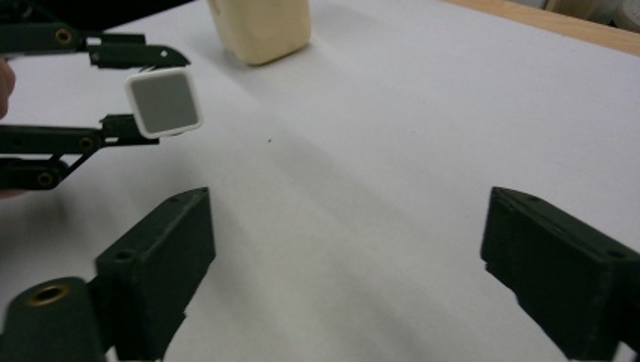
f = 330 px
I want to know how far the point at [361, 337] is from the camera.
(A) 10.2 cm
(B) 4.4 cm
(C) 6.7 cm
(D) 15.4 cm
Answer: D
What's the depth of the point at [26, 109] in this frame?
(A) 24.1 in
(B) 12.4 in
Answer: B
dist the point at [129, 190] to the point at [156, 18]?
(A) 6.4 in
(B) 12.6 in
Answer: B
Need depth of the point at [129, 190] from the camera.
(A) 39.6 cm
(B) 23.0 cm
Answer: B
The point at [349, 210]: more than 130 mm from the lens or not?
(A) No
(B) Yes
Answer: B
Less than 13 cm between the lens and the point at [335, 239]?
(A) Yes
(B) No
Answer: B
